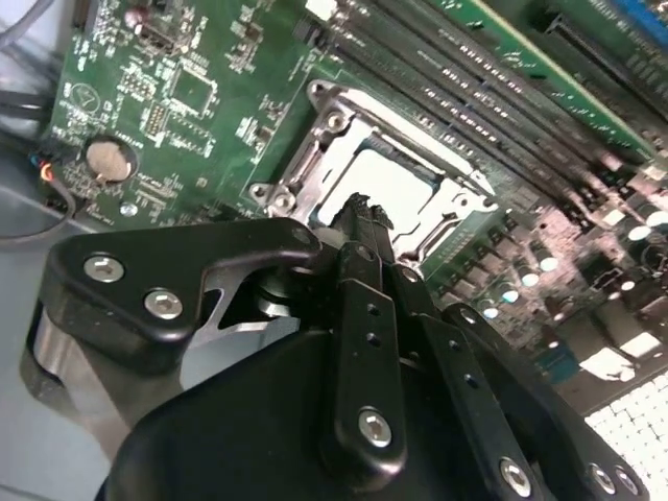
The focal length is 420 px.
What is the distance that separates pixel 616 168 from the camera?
0.180 metres

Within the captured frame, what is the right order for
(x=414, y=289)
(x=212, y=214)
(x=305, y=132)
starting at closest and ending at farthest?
1. (x=414, y=289)
2. (x=305, y=132)
3. (x=212, y=214)

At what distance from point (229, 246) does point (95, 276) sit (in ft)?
0.096

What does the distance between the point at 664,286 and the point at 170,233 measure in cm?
23.2

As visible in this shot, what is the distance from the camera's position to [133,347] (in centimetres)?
6.6

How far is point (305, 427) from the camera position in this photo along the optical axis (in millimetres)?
65

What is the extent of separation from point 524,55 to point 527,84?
2.9 cm

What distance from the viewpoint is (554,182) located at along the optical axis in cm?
18.7

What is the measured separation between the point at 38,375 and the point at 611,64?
0.197 metres

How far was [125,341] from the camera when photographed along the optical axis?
6.6cm

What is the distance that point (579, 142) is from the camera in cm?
17.7

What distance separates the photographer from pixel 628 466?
83 millimetres

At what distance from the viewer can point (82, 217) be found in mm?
212

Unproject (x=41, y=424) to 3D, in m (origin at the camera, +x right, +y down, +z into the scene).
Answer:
(-0.101, 0.061, 0.142)

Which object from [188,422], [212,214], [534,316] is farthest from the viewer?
[534,316]

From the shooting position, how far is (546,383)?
0.101m

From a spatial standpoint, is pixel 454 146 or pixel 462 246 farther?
pixel 462 246

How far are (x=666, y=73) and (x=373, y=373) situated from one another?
176 mm

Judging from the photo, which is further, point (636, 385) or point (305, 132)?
point (636, 385)

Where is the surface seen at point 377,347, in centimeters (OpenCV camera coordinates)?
(0.9, 1.9, 8.0)

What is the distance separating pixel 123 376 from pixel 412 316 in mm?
64

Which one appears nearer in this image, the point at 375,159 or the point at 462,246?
the point at 375,159

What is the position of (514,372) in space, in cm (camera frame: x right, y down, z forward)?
(4.4, 3.0, 10.0)
